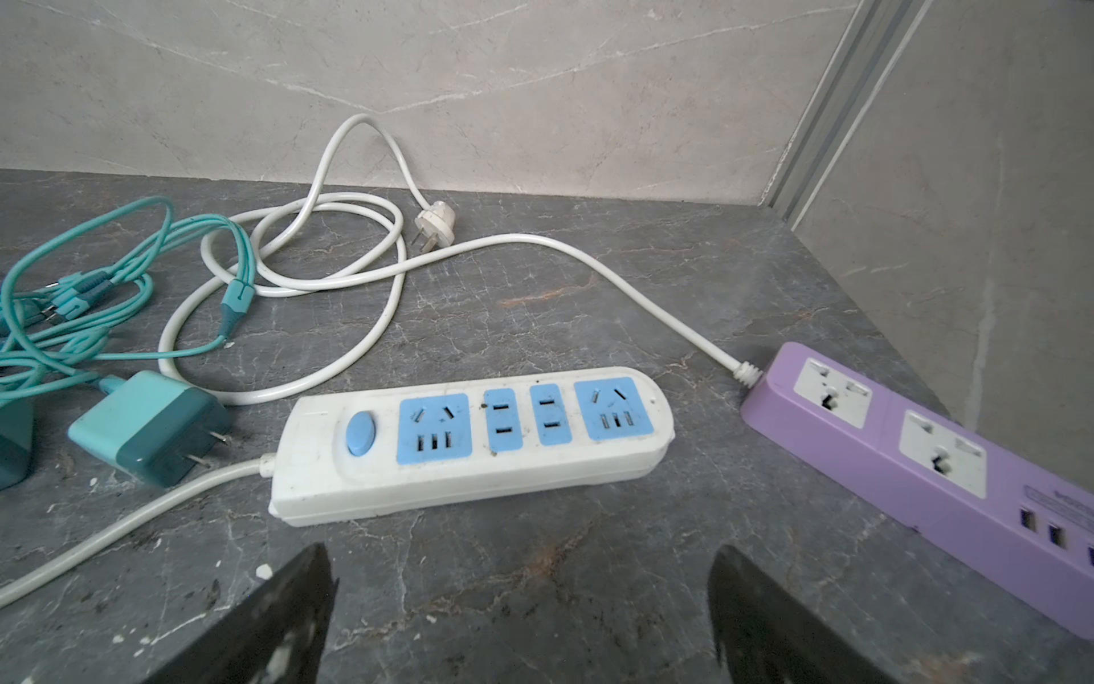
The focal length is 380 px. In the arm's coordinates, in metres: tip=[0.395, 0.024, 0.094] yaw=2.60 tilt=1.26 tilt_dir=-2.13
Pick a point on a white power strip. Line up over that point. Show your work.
White power strip: at (473, 440)
Where the gripper would land: (507, 637)
Offset right in the image: about -0.020 m
Offset up in the image: about 0.068 m
Image right, in the arm's axes = (cos(yaw), sin(yaw)) = (cos(2.60), sin(2.60)) = (-0.857, 0.516)
Image up, in the arm's axes = (-sin(yaw), cos(yaw)) = (-0.516, -0.857)
Move = offset right * image right + offset up * image up = -0.020 * (-0.857, 0.516) + 0.068 * (-0.516, -0.857) = (-0.018, -0.069) m
Target = tip + move = (0.395, 0.024) + (-0.018, -0.069) = (0.377, -0.045) m
Length of the move = sqrt((-0.018)^2 + (-0.069)^2) = 0.071 m
Already lined up (within 0.02 m)? 0.071 >= 0.02, so no
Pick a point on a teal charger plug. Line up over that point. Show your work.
Teal charger plug: at (151, 435)
Where the gripper would land: (507, 637)
Offset right in the image: about -0.166 m
Offset up in the image: about 0.067 m
Image right, in the arm's axes = (cos(yaw), sin(yaw)) = (cos(2.60), sin(2.60)) = (-0.857, 0.516)
Image up, in the arm's axes = (-sin(yaw), cos(yaw)) = (-0.516, -0.857)
Move = offset right * image right + offset up * image up = -0.166 * (-0.857, 0.516) + 0.067 * (-0.516, -0.857) = (0.108, -0.143) m
Target = tip + move = (0.395, 0.024) + (0.108, -0.143) = (0.503, -0.119) m
Length of the move = sqrt(0.108^2 + (-0.143)^2) = 0.179 m
Already lined up (within 0.02 m)? 0.179 >= 0.02, so no
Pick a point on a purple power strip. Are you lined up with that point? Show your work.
Purple power strip: at (923, 455)
Where the gripper would land: (507, 637)
Offset right in the image: about 0.202 m
Offset up in the image: about 0.064 m
Image right, in the arm's axes = (cos(yaw), sin(yaw)) = (cos(2.60), sin(2.60)) = (-0.857, 0.516)
Image up, in the arm's axes = (-sin(yaw), cos(yaw)) = (-0.516, -0.857)
Move = offset right * image right + offset up * image up = 0.202 * (-0.857, 0.516) + 0.064 * (-0.516, -0.857) = (-0.206, 0.049) m
Target = tip + move = (0.395, 0.024) + (-0.206, 0.049) = (0.189, 0.073) m
Length of the move = sqrt((-0.206)^2 + 0.049^2) = 0.212 m
Lined up (within 0.02 m)? 0.212 >= 0.02, so no
